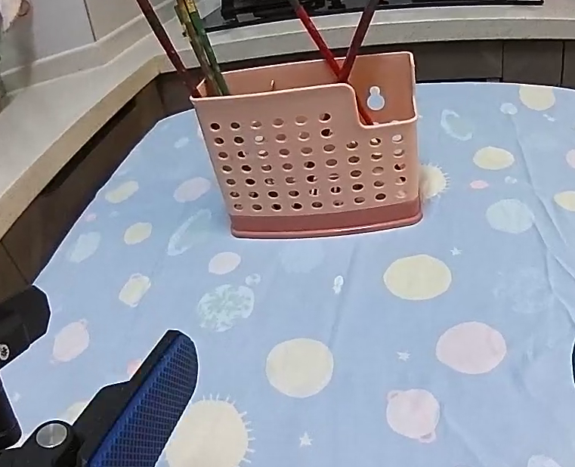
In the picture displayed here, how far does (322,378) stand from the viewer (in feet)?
1.030

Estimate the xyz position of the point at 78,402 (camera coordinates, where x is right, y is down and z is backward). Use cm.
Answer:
(-17.4, 13.5, -33.7)

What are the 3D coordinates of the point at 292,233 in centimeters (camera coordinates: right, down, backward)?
(0.5, 0.0, -43.7)

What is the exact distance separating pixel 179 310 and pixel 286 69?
22.9 cm

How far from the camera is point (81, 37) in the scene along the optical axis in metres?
0.885

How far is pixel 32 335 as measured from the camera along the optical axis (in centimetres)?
14.2

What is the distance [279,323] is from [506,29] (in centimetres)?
66.2

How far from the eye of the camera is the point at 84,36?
883mm

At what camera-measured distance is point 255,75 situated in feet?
1.337

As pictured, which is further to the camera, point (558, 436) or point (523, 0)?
point (523, 0)

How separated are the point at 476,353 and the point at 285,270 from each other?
17.7cm

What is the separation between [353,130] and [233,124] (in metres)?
0.100

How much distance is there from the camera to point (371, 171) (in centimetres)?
38.9

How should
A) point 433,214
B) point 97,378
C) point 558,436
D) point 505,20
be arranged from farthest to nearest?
point 505,20 > point 433,214 > point 97,378 > point 558,436

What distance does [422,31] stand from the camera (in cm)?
73.8

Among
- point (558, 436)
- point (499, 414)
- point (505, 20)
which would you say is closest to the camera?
point (558, 436)

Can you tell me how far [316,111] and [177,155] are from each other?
31.1cm

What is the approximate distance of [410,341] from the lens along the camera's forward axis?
32.1cm

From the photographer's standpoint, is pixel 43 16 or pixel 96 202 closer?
pixel 96 202

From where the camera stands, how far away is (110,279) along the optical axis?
443mm

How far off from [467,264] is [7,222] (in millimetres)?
545

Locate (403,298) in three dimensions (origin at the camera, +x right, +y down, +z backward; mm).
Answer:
(88, 51, -353)

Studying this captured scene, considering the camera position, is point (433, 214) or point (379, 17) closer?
point (433, 214)
